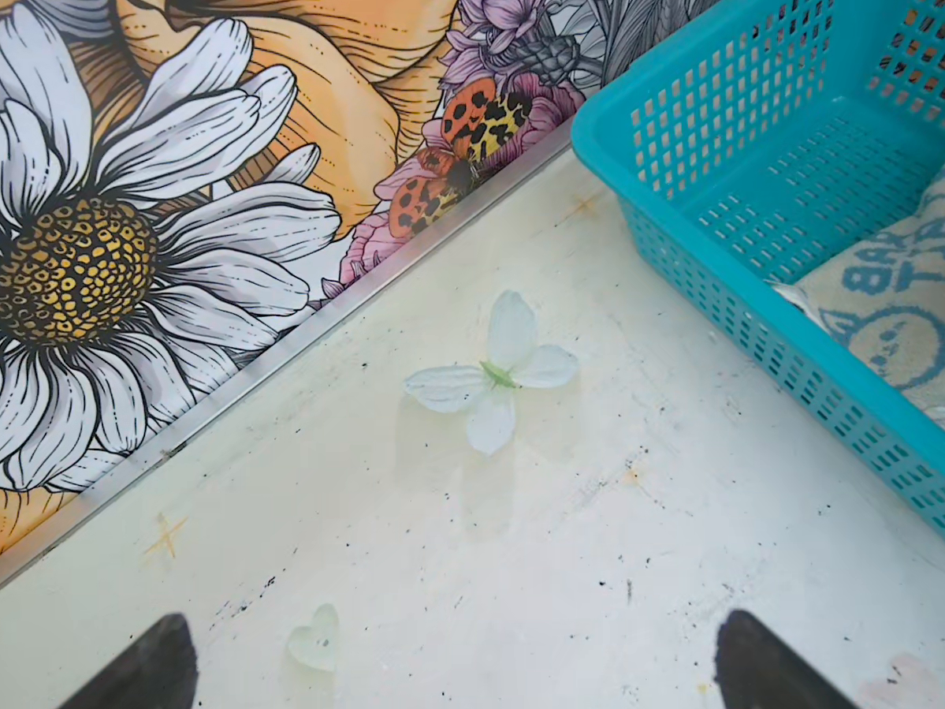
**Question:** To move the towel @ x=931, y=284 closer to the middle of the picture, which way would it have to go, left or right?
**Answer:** Left

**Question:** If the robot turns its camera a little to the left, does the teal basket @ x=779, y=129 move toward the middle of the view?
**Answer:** No

